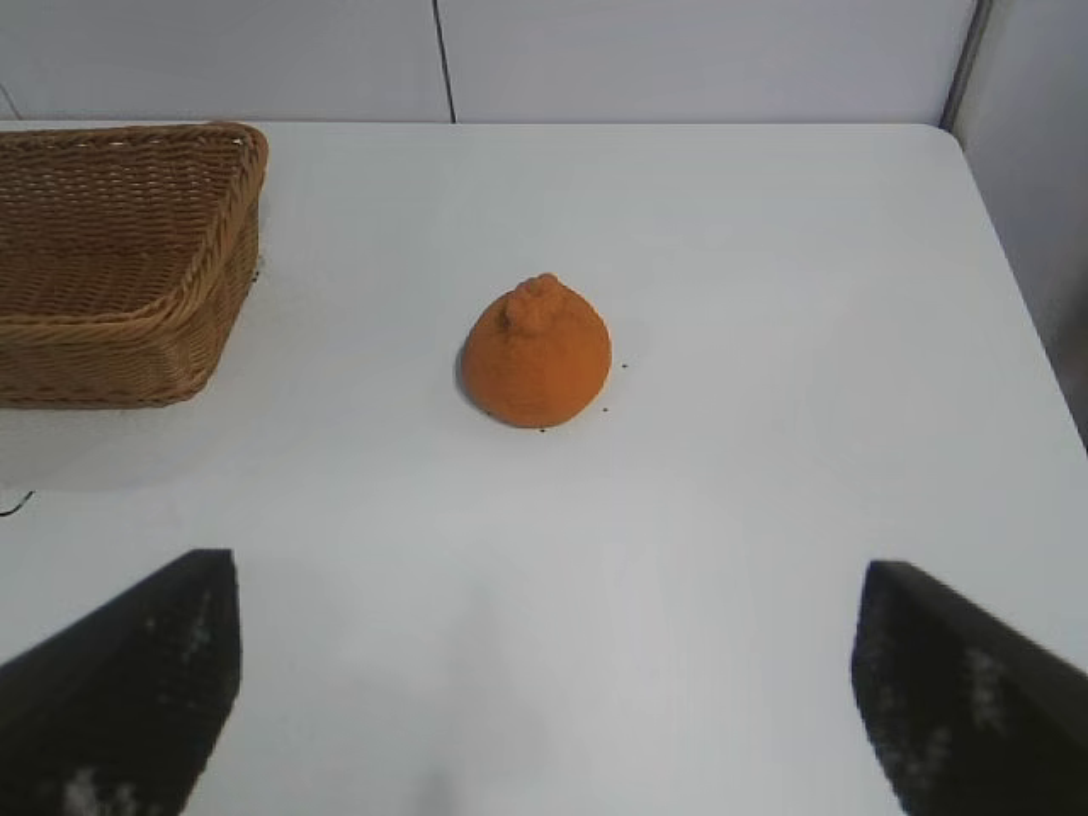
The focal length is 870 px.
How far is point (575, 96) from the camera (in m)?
0.687
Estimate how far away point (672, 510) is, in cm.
43.1
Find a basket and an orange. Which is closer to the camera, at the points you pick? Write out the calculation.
Basket: pixel (119, 255), depth ≈ 58.2 cm
Orange: pixel (538, 356), depth ≈ 45.4 cm
Comparison: 45.4 < 58.2
Closer: orange
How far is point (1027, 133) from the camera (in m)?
0.626
